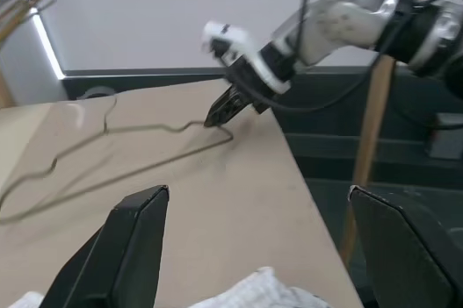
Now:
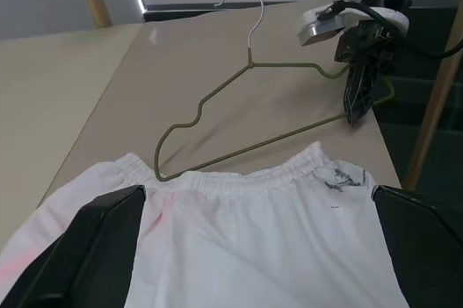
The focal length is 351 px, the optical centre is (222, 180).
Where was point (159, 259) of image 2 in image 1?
out of view
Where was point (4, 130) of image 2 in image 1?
out of view
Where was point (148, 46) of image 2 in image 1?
[60, 130]
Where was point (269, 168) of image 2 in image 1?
[212, 299]
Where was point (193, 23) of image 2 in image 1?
[113, 102]
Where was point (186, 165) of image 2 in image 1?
hidden
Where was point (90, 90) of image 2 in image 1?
out of view
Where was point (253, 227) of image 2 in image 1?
out of view
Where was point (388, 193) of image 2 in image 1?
on the gripper
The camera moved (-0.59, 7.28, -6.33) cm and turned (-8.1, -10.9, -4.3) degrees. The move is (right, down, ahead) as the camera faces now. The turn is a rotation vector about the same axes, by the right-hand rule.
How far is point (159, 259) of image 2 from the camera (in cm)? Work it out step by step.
Same point in image 1: out of view, so can't triangulate
Depth by eye ~ 29.1 cm
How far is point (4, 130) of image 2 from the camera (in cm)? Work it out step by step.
Same point in image 1: out of view, so can't triangulate
Depth by eye ~ 50.6 cm
